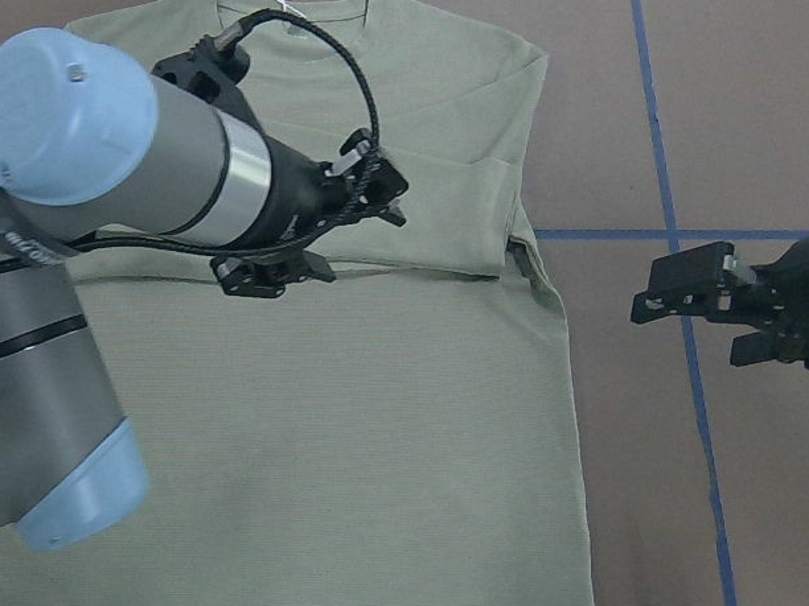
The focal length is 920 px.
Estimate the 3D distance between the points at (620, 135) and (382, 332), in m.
0.33
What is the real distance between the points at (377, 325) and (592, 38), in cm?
41.1
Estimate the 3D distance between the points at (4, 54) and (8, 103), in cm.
2.4
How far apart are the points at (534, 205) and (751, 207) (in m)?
0.21
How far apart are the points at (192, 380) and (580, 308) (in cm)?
37.3
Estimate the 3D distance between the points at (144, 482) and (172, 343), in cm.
35.9
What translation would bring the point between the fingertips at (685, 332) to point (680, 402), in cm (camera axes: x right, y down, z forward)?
6.8, 6.2, 16.9
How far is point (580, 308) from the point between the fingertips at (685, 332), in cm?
20.3
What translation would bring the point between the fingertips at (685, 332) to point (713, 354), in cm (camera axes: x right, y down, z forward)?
10.5, 1.8, 18.3
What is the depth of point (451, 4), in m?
1.00
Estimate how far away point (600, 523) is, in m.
0.80
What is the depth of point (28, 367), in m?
0.47
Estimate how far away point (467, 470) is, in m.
0.82
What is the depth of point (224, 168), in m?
0.48
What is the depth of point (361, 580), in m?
0.79
